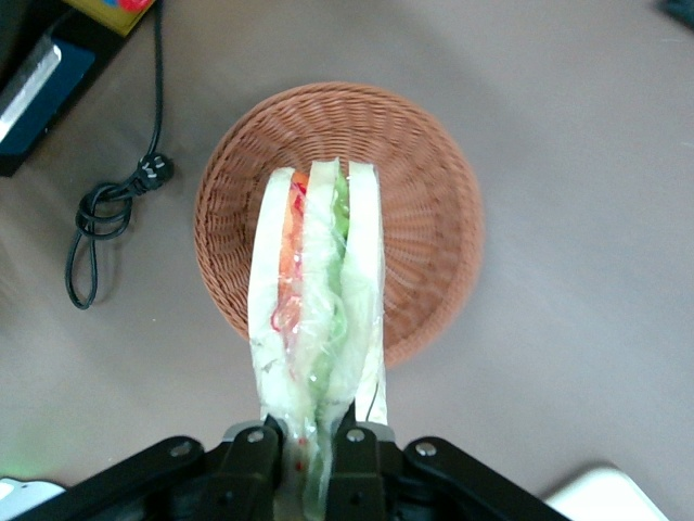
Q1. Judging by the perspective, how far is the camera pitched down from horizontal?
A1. 79°

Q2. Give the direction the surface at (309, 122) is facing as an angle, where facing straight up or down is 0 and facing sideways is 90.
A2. 56°

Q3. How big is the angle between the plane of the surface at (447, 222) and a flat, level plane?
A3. 58°

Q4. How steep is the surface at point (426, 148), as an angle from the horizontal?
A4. 59°

